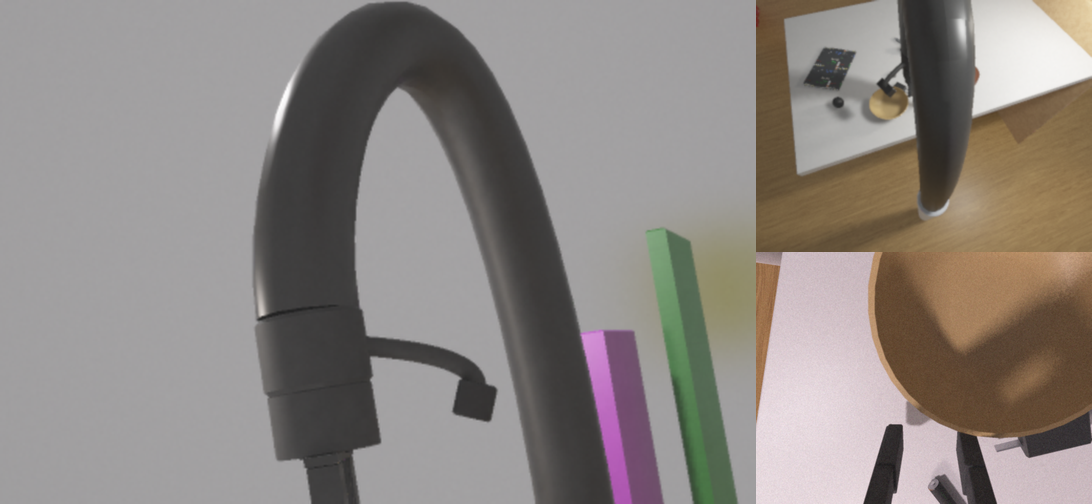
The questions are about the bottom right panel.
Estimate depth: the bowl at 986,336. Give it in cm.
Roughly 15.0 cm from the viewpoint.

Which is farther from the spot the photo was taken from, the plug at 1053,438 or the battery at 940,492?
That's the battery.

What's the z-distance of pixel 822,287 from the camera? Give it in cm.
It's 14.6 cm away.

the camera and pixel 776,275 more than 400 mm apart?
yep

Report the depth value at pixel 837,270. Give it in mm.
Around 142 mm.

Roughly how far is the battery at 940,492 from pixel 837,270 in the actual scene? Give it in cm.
Roughly 17.1 cm in a straight line.

